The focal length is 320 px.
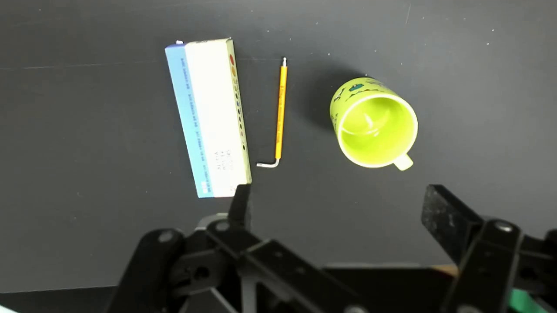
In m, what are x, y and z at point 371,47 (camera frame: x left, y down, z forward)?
(-0.115, -0.140, 0.403)

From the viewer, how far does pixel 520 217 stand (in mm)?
502

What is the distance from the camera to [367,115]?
0.428 meters

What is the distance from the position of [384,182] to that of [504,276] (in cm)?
41.4

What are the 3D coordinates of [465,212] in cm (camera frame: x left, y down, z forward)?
(-7.5, 2.2, 12.8)

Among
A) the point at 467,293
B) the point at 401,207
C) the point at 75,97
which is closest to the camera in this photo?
the point at 467,293

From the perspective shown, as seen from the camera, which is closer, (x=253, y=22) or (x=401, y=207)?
(x=253, y=22)

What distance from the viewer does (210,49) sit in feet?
1.210

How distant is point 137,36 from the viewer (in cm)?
40.7

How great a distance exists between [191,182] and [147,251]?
0.408 m

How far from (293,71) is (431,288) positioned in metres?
0.365

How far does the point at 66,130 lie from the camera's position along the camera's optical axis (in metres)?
0.465

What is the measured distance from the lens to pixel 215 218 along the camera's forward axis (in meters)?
0.518

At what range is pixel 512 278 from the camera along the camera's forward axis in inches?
3.30

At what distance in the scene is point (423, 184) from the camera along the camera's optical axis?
1.588ft

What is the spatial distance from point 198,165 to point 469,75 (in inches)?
14.82

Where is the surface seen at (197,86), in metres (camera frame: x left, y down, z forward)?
(0.099, -0.087, 0.386)

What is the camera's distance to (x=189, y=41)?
407 mm

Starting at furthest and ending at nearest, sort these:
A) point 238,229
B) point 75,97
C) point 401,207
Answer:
1. point 401,207
2. point 75,97
3. point 238,229

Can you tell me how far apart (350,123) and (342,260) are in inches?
10.03

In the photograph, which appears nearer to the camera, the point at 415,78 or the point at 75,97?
the point at 415,78

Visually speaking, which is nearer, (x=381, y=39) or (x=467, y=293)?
(x=467, y=293)

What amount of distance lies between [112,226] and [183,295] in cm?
49.7
